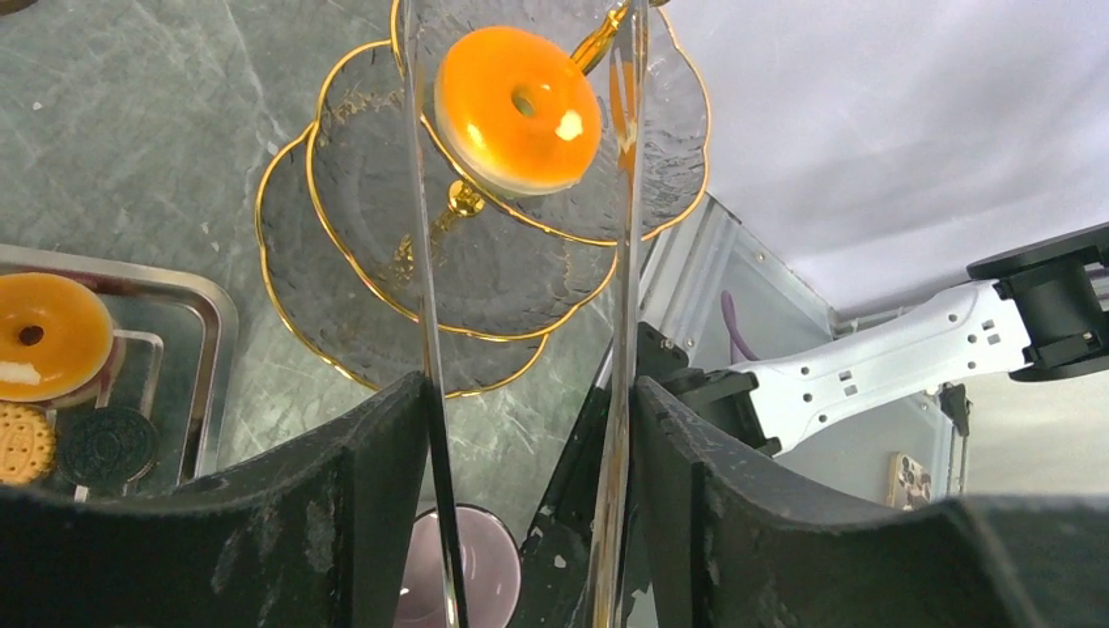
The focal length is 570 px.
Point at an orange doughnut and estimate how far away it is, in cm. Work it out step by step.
Pixel: (55, 319)
Opposite edges: (56, 275), (56, 397)
Span in pixels = 397 - 275 = 122 px
Actual span: about 6.7 cm
Depth = focal length * actual span / span in pixels = 570 * 6.7 / 122 = 31.3 cm
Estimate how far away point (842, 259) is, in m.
0.648
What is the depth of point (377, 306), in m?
0.427
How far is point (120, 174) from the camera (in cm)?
36.6
